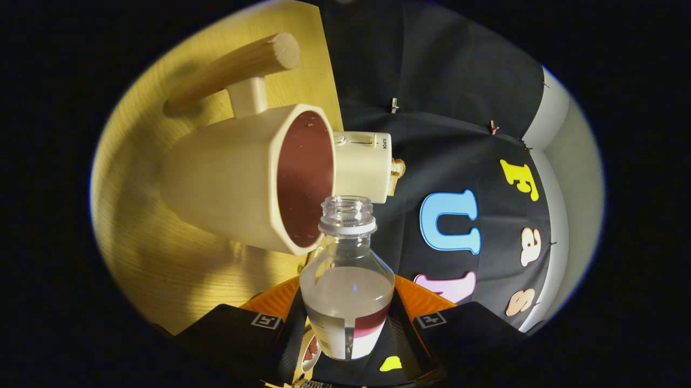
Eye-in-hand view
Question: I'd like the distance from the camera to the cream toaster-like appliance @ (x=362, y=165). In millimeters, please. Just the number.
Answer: 356

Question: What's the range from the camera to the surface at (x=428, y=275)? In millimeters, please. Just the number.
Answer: 576

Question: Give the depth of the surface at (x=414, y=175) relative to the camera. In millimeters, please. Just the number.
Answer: 770

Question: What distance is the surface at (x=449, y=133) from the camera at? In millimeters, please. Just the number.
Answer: 889

